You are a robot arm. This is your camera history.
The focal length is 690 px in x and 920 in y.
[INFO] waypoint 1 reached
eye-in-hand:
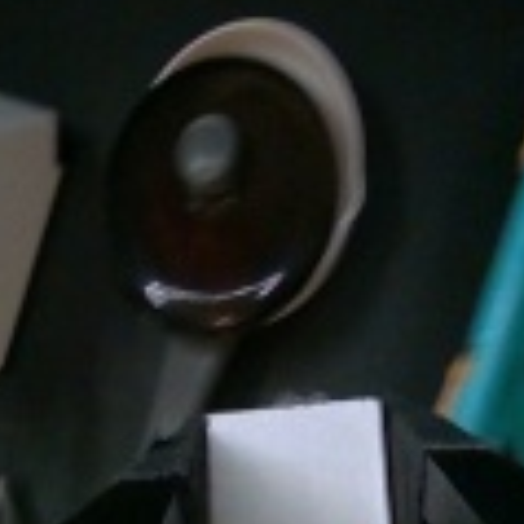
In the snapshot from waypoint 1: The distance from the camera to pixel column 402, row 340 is 306 mm.
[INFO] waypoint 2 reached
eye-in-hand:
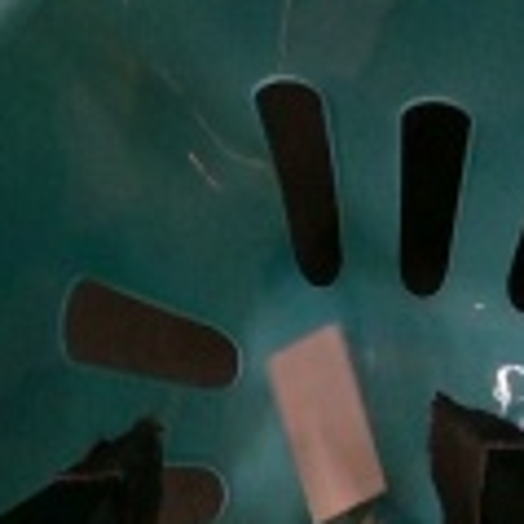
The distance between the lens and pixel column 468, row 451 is 122 mm.
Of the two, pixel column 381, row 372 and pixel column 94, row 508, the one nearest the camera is pixel column 94, row 508.
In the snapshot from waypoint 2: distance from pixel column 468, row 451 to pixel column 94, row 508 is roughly 66 mm
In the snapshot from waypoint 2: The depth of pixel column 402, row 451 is 197 mm.
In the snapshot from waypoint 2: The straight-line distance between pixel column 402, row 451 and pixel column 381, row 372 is 18 mm.
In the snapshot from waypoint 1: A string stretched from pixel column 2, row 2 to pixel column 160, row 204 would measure 188 mm.
